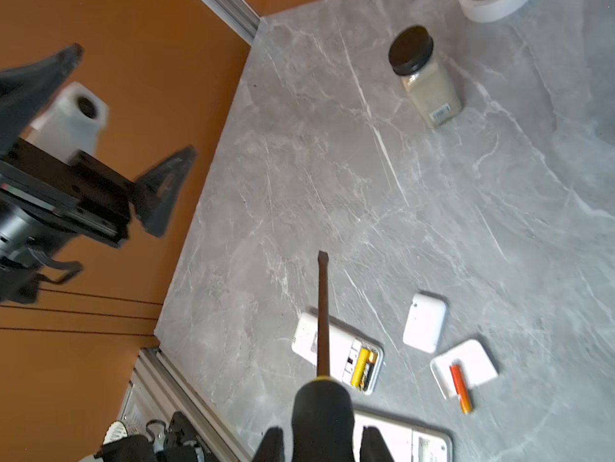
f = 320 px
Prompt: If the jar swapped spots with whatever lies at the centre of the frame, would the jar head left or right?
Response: left

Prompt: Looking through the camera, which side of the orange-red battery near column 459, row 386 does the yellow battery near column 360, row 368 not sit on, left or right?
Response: right

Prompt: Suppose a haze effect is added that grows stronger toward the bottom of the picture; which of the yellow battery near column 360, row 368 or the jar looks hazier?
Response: the yellow battery

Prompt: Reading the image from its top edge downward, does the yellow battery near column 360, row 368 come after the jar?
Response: yes

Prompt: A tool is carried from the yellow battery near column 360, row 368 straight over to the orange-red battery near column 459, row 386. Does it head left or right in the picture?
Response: right

